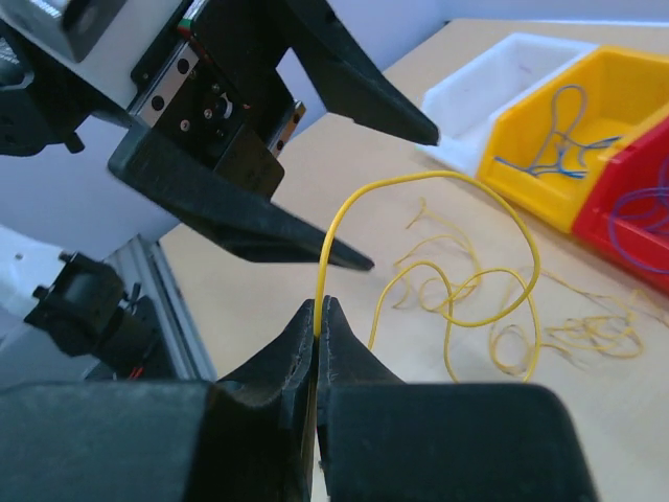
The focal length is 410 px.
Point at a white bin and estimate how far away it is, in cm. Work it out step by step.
Location: (465, 104)
Endpoints: (430, 155), (542, 36)
Size in the image = √((542 - 430)² + (155 - 36)²) = 163 px
Real size ≈ 18.8 cm
Distance = focal length × real size / size in the image = 410 × 18.8 / 163 = 47.3 cm
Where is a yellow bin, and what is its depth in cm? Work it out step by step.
Location: (623, 83)
Endpoints: (512, 200), (638, 53)
Size in the image = √((638 - 512)² + (200 - 53)²) = 194 px
Real size ≈ 18.2 cm
Distance = focal length × real size / size in the image = 410 × 18.2 / 194 = 38.5 cm
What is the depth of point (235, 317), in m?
0.489
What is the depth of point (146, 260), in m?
0.662
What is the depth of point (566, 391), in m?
0.296
